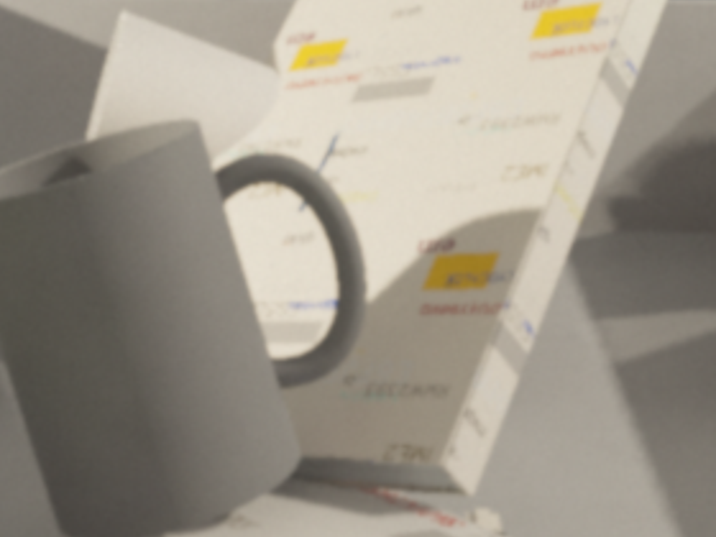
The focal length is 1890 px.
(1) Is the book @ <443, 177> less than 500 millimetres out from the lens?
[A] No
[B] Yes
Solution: A
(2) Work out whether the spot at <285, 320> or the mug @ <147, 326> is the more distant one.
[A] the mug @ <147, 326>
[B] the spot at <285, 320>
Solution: B
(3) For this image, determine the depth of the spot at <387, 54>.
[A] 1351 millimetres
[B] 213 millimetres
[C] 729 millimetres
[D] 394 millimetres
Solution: C
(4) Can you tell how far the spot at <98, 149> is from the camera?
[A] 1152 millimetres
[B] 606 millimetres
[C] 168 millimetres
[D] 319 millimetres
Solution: B
